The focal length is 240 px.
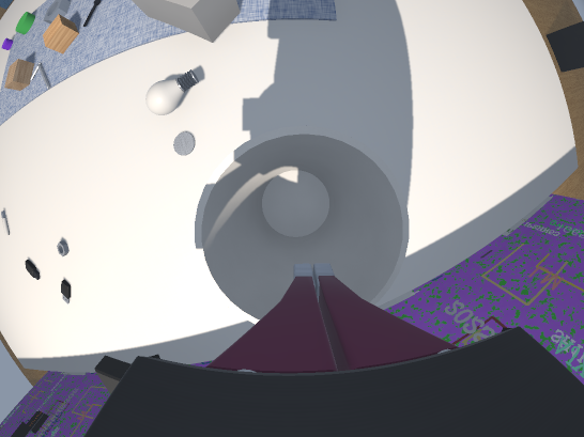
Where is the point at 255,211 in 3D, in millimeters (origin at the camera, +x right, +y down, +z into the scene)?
(-26, -5, 164)

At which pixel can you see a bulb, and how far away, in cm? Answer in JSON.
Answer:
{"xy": [169, 93], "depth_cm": 14.5}

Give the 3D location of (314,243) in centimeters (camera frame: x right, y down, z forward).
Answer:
(1.7, 1.8, 17.2)

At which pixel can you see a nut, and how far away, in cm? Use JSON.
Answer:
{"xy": [62, 248], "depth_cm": 18.5}

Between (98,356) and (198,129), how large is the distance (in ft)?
1.178

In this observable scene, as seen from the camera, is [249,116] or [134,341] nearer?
[249,116]

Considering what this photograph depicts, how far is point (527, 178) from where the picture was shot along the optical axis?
186mm

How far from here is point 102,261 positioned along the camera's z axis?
0.648 ft

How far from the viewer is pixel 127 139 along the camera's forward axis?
17.4cm

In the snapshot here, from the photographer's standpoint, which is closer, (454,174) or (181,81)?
(181,81)

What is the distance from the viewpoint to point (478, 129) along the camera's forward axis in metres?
0.176

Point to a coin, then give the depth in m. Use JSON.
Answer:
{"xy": [184, 143], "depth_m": 0.175}

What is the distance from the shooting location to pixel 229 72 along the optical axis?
165 mm

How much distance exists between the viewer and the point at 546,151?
179mm

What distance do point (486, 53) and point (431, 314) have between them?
0.320m

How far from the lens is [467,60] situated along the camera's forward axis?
160mm

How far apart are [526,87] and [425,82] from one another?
18.9 cm

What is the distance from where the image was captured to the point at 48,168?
174 millimetres

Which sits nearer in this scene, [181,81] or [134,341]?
[181,81]

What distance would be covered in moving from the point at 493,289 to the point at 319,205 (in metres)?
0.251
